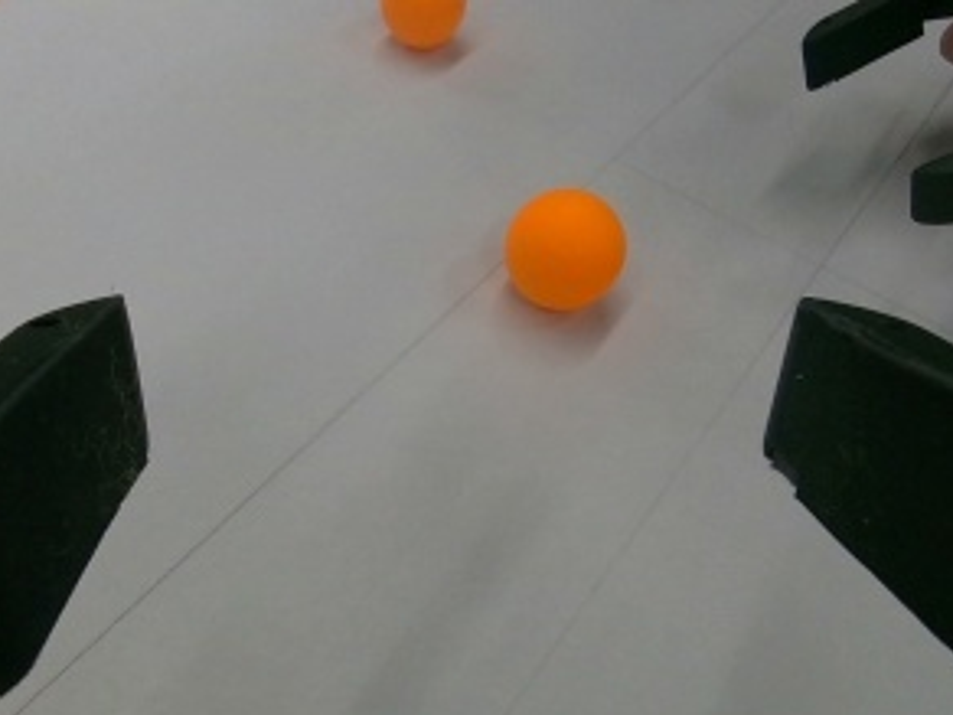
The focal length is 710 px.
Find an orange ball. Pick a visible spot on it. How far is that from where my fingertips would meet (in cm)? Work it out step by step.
Where the fingertips would meet: at (441, 361), depth ≈ 10.8 cm
Orange ball: at (566, 236), depth ≈ 22.4 cm
Ahead = object depth − fingertip depth = 22.4 − 10.8 = 11.6 cm
Right of the fingertips ≈ 4.5 cm
Down from the fingertips ≈ -4.5 cm
Distance = √(ahead² + right² + down²) = √(11.6² + 4.5² + (-4.5)²) = 13.2 cm
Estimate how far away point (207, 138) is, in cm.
30.0
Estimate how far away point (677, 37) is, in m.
0.357
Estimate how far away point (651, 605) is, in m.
0.194
